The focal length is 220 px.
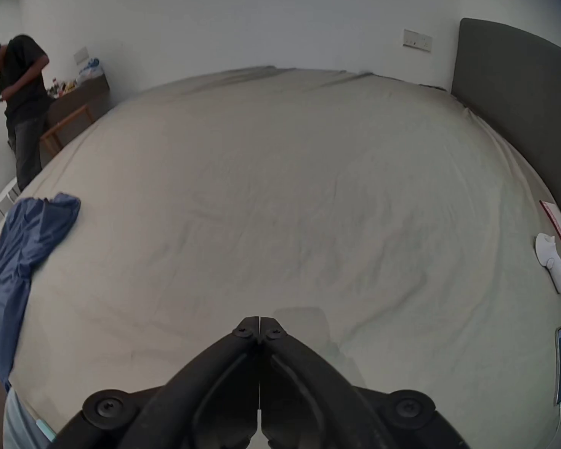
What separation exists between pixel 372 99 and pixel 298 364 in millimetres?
794

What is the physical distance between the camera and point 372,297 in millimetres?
218

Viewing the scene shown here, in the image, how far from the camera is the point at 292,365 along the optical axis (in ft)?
0.224

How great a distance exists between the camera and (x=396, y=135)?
454 millimetres

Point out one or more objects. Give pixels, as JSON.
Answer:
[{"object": "grey headboard", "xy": [525, 126]}, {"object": "controller", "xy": [552, 262]}, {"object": "shirt", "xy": [23, 248]}]

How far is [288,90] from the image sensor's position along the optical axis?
68.3 cm

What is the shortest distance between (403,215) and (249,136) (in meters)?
0.349

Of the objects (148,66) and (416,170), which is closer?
(416,170)

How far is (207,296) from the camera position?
223mm

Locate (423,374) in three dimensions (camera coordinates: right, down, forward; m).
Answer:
(0.152, 0.151, 0.157)

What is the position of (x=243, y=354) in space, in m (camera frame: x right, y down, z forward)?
(-0.014, 0.054, 0.078)

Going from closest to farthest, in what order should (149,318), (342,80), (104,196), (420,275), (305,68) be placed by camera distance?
(149,318) < (420,275) < (104,196) < (342,80) < (305,68)

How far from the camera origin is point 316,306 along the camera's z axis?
215mm

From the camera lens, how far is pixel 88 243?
0.270 metres

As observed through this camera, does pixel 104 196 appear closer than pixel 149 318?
No

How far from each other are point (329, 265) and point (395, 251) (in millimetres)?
92

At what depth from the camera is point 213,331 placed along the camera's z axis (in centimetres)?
19.7

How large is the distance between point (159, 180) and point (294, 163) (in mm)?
257
